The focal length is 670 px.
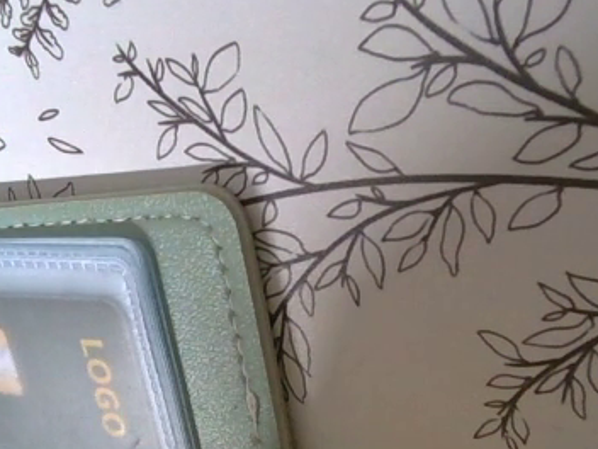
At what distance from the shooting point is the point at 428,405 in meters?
0.076

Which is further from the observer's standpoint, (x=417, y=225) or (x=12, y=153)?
(x=12, y=153)

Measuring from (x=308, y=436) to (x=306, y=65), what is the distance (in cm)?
4.7

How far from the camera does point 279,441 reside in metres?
0.083

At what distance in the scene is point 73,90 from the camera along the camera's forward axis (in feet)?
0.280

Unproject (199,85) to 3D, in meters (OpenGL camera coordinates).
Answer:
(-0.011, 0.016, -0.077)

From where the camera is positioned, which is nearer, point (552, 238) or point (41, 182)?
point (552, 238)

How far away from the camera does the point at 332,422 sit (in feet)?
0.273

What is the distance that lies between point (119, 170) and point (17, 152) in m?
0.018

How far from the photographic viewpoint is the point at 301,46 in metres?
0.070

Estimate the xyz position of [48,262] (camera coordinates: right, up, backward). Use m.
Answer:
(-0.034, -0.005, -0.088)

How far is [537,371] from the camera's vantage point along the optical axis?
0.227ft

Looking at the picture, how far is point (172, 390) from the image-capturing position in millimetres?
86

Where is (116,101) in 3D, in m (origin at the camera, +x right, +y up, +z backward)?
(-0.023, 0.015, -0.083)

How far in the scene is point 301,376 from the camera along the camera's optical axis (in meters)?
0.083

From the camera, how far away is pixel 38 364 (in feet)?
0.309

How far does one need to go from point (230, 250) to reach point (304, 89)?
0.83 inches

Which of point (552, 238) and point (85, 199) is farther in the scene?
point (85, 199)

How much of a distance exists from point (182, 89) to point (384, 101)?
25 millimetres

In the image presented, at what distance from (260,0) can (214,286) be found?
0.033 m
